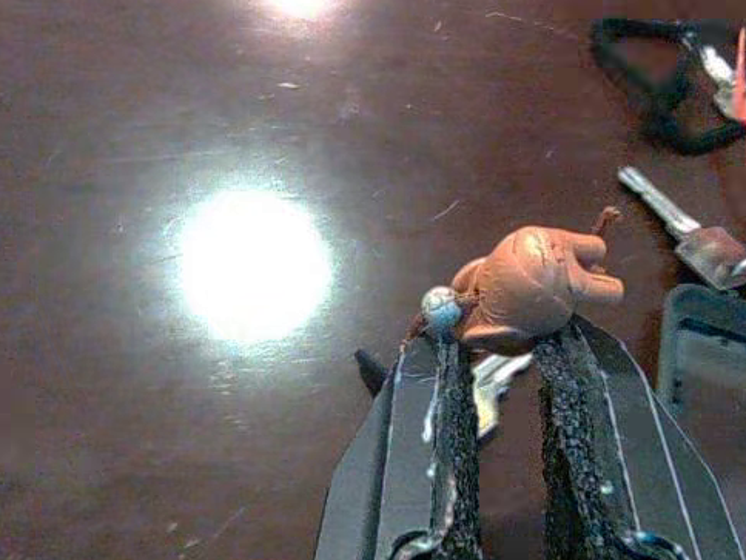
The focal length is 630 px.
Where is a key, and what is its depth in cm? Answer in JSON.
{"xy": [709, 250], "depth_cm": 17.0}
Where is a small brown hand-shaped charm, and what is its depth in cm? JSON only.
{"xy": [524, 289], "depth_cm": 8.6}
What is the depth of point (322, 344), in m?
0.15
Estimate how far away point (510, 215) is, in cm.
17.7
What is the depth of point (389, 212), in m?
0.17
